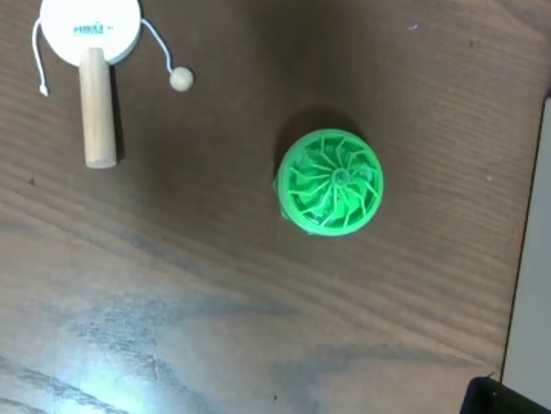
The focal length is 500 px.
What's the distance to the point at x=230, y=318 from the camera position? 25.5 cm
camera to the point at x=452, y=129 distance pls 28.5 cm
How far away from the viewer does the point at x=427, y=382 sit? 27.2 cm
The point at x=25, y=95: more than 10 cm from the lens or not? yes
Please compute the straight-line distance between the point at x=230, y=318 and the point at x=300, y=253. 5.0 cm
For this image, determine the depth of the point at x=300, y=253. 26.5 cm
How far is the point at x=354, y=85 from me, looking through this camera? 27.7 cm
